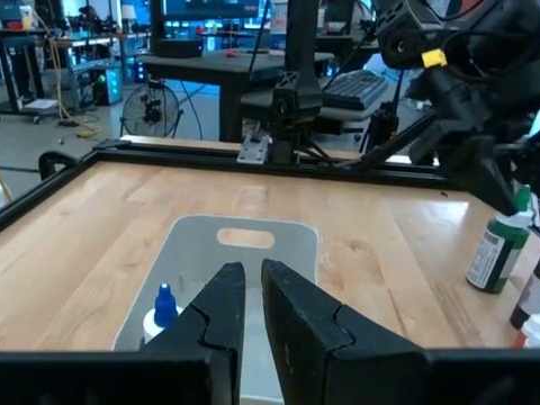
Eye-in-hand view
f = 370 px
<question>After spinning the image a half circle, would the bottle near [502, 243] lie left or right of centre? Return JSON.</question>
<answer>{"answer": "left"}</answer>
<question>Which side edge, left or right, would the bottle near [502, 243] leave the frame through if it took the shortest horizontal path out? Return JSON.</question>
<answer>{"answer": "right"}</answer>
